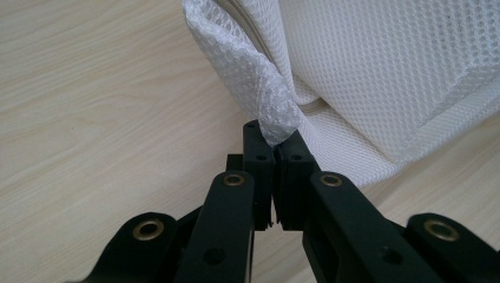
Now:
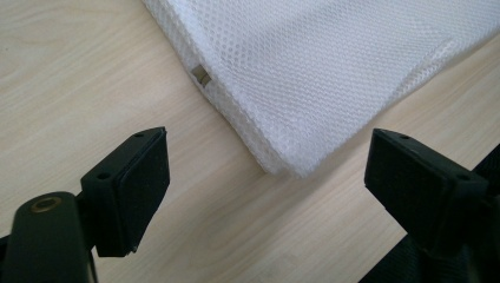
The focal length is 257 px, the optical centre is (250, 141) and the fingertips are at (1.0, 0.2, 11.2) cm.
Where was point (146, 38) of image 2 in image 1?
[181, 118]
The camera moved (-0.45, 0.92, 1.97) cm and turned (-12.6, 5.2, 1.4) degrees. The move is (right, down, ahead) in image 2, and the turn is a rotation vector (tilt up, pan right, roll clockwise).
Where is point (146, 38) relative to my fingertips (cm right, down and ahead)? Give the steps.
In image 1: (181, 118)
Lens distortion: small, but the shift is too small to rely on once the turn is undone
Depth ≈ 17.4 cm
Right of the camera = (x − centre x) × depth / focal length = (146 − 250) × 17.4 / 257 = -7.0 cm
Down from the camera = (y − centre y) × depth / focal length = (38 − 141) × 17.4 / 257 = -7.0 cm
From the fingertips = (right, down, depth) − fingertips = (-7.0, -7.0, 17.4) − (1.0, 0.2, 11.2) = (-8.0, -7.2, 6.2) cm
Would the fingertips close on that exact spot? no
